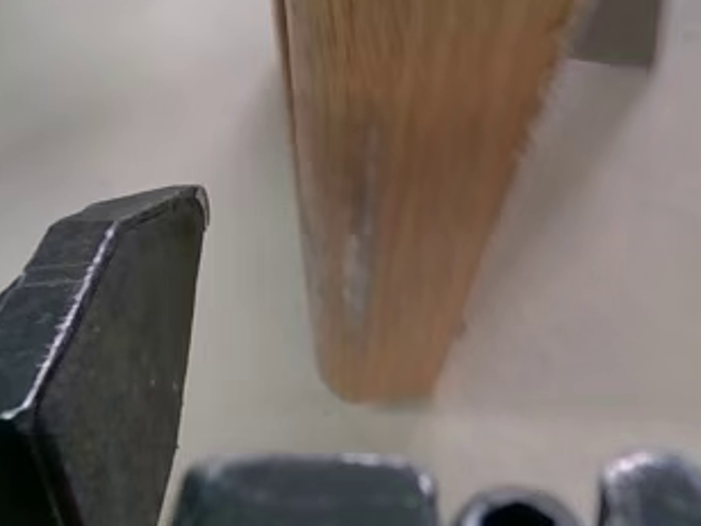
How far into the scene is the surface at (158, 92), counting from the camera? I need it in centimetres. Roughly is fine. Roughly 26 cm
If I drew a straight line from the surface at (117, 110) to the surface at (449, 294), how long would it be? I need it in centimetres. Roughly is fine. Roughly 15 cm
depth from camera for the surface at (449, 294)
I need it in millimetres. Roughly 154 mm
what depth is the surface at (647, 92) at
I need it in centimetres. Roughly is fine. Roughly 22 cm
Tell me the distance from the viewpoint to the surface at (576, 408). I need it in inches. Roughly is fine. Roughly 8 in
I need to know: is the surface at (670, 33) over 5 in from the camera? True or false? True
